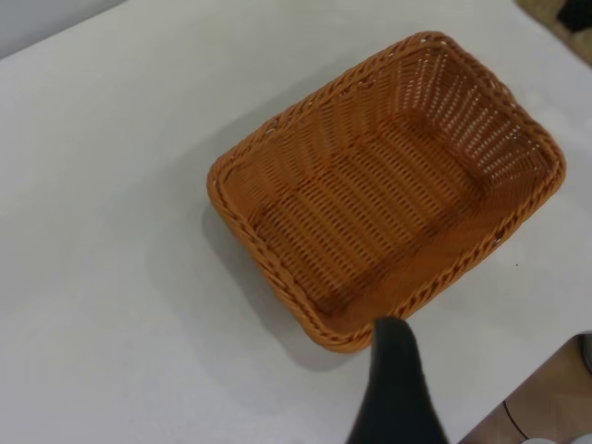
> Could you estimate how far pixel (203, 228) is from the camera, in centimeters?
52.7
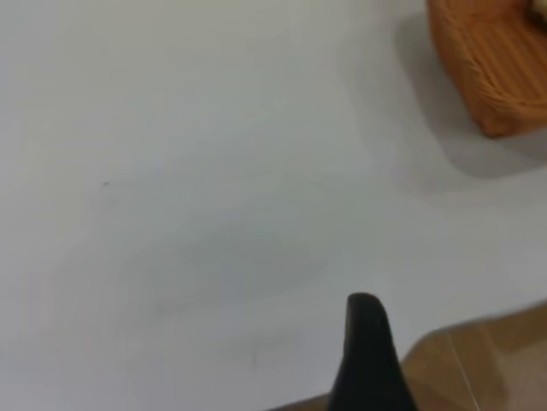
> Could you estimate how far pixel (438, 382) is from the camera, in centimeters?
37.4
